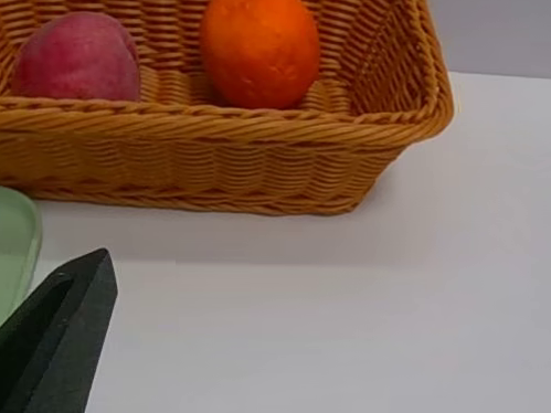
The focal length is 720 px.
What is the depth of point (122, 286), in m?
0.377
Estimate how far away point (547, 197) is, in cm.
46.5
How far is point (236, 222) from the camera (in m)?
0.418
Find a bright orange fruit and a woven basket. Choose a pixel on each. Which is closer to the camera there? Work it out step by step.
Bright orange fruit: pixel (260, 48), depth ≈ 40.9 cm
Woven basket: pixel (167, 150), depth ≈ 36.1 cm
Compare the depths: 36.1 < 40.9
Answer: woven basket
